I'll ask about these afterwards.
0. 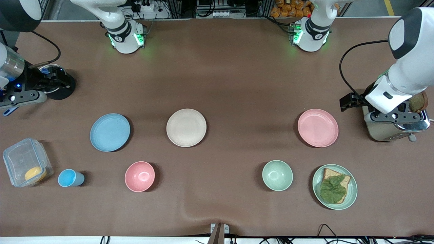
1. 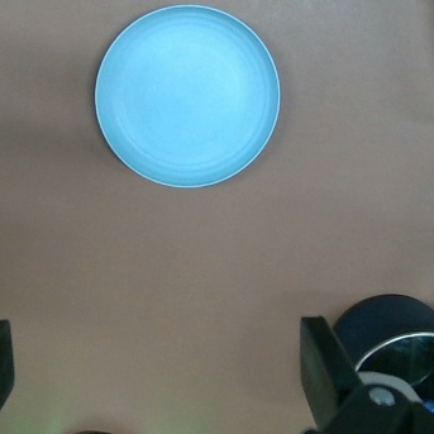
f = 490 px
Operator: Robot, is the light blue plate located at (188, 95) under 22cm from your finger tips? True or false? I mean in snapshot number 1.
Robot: false
